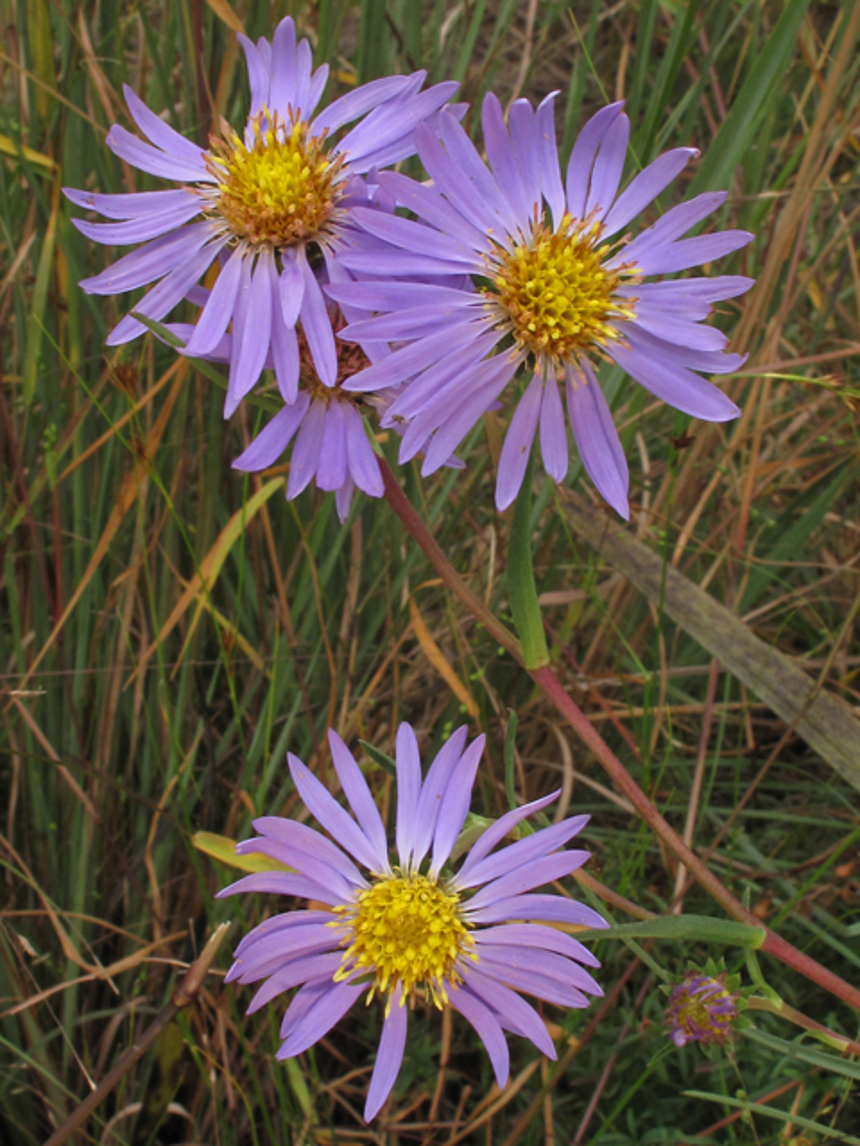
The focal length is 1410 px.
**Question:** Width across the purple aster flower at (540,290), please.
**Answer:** about 0.039 m

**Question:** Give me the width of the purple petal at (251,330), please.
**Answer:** about 0.004 m

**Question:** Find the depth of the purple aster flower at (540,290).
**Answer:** about 0.138 m

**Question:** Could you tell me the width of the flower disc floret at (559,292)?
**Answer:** about 0.013 m

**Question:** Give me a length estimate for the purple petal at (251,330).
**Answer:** about 0.016 m

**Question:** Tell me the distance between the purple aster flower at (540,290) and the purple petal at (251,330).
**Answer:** about 0.029 m

